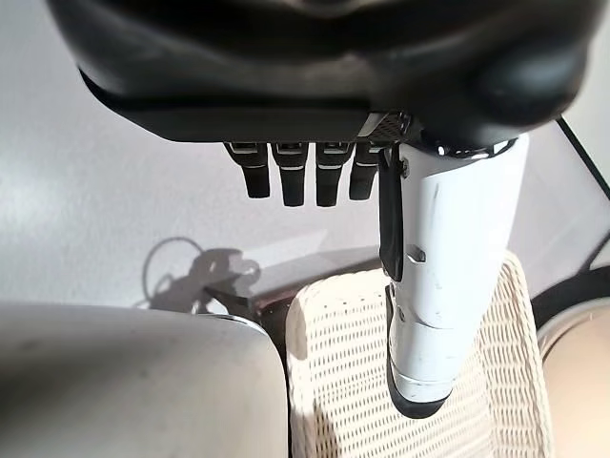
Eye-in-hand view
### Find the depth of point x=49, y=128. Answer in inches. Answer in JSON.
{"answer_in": 20}

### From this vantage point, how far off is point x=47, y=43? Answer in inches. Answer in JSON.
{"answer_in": 21}

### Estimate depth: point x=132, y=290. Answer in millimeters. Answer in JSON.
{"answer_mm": 500}

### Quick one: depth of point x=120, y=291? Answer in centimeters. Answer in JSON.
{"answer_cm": 49}

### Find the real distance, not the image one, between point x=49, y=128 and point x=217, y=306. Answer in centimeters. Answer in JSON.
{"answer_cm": 41}

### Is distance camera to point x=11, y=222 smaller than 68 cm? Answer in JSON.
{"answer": true}

